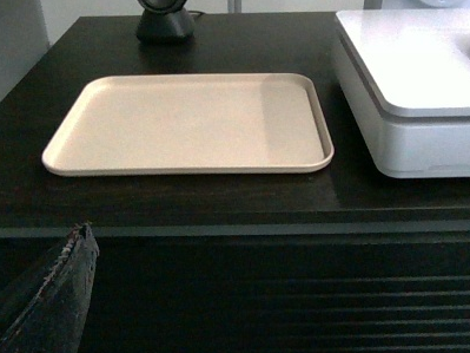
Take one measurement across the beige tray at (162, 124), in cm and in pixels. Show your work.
True size ≈ 30.0 cm
Edge pixels: (60, 126), (325, 122)
Size in pixels = sqrt((325 - 60)^2 + (126 - 122)^2) = 265 px
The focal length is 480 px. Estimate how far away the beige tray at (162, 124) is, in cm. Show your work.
Depth = focal length * true size / size in pixels = 480 * 30.0 / 265 = 54.3 cm
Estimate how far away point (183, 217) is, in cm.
42.8
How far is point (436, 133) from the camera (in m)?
0.41
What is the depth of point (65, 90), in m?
0.65
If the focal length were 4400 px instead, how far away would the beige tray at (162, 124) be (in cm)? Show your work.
Depth = focal length * true size / size in pixels = 4400 * 30.0 / 265 = 498.1 cm
